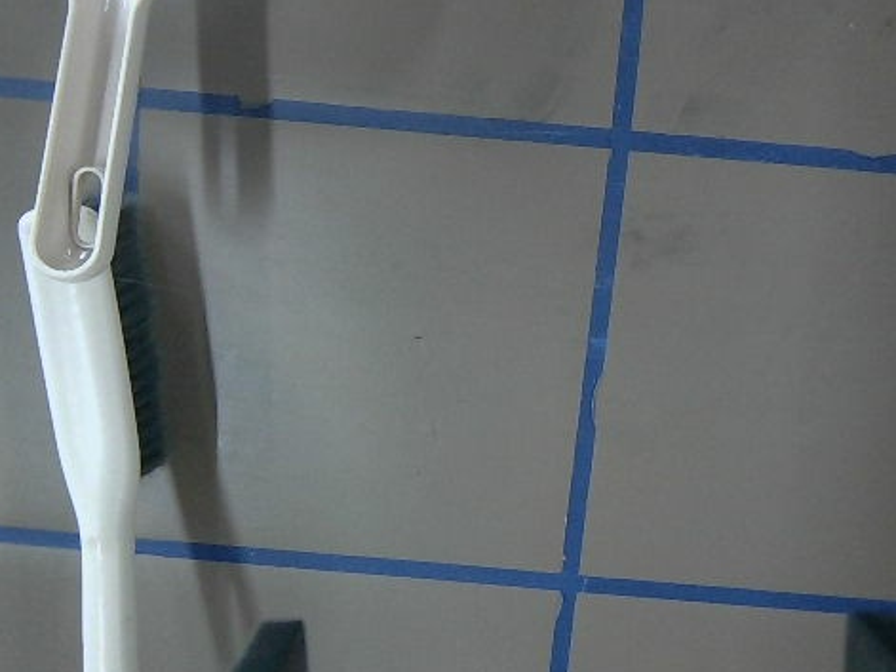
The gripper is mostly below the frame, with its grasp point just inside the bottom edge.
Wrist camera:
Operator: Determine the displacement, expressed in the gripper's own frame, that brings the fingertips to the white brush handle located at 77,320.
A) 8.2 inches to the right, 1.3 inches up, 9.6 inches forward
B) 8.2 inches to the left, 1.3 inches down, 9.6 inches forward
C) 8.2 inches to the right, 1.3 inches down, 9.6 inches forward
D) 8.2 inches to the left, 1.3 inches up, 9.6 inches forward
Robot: D
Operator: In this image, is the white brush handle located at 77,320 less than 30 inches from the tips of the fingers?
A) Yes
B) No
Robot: A
